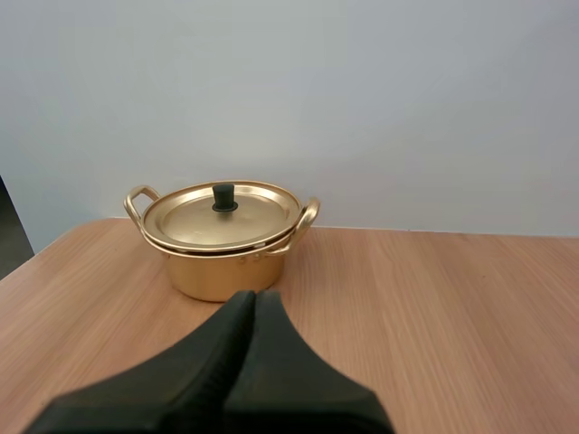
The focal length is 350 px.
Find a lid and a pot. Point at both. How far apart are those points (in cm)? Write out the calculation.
Lid: pixel (223, 216), depth ~ 36.2 cm
Pot: pixel (226, 234), depth ~ 33.4 cm
Difference in the image plane ~ 1.9 cm
Depth difference = 36.2 - 33.4 = 2.8 cm
Total distance = sqrt(difference in the image plane**2 + depth difference**2) = sqrt(1.9**2 + 2.8**2) = 3.4 cm
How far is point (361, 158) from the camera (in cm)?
45.8
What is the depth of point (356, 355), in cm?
29.8
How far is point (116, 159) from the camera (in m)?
0.48
